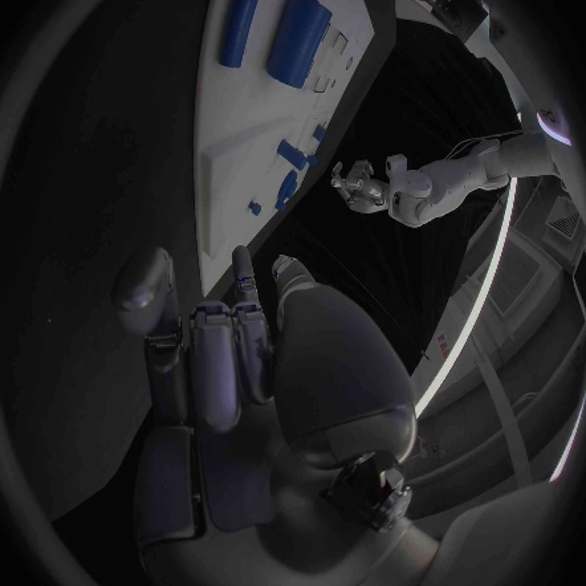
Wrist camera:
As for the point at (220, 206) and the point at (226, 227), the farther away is the point at (226, 227).
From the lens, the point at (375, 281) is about 0.960m away.
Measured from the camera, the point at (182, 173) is 0.107m away.
